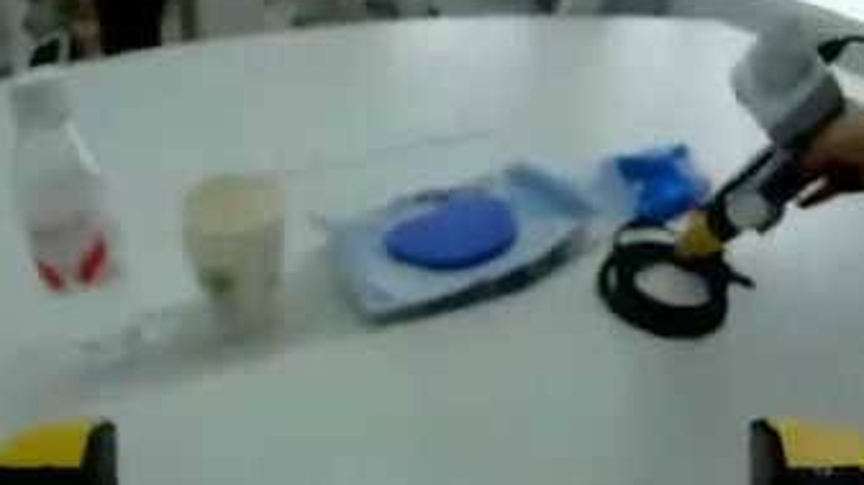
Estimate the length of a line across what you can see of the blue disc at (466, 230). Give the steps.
True size ~ 9.7 cm
Edge pixels: (388, 230), (516, 230)
Size in the image = 516 - 388 = 128 px
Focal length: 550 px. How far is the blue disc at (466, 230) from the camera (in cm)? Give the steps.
Depth = focal length * true size / size in the image = 550 * 9.7 / 128 = 41.7 cm
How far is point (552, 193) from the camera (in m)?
0.445
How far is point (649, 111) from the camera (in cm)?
75.3
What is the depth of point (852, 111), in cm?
27.5
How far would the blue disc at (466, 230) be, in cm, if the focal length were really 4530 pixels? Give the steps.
Depth = focal length * true size / size in the image = 4530 * 9.7 / 128 = 343.3 cm
